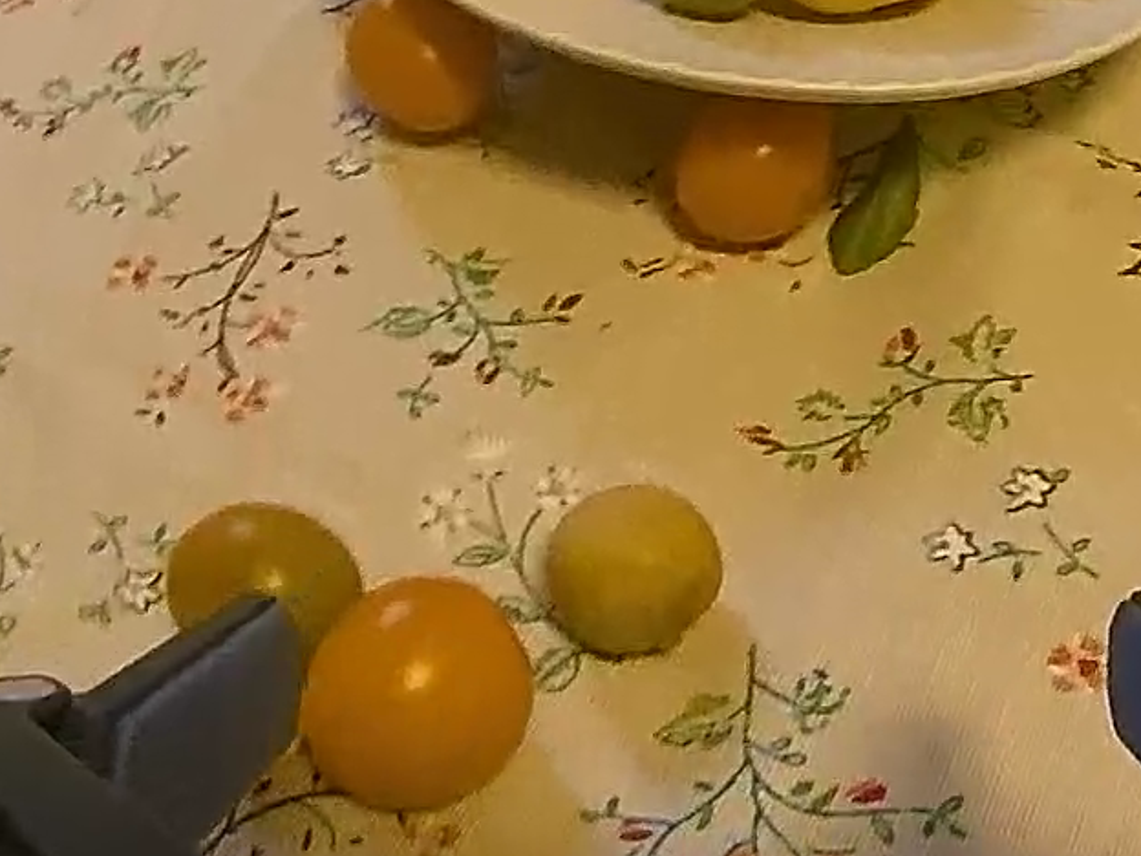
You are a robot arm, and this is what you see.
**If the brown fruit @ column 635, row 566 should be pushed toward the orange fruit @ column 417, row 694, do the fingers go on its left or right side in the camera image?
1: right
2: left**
1

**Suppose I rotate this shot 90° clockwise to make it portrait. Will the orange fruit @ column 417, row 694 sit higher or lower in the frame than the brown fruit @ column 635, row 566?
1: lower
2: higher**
2

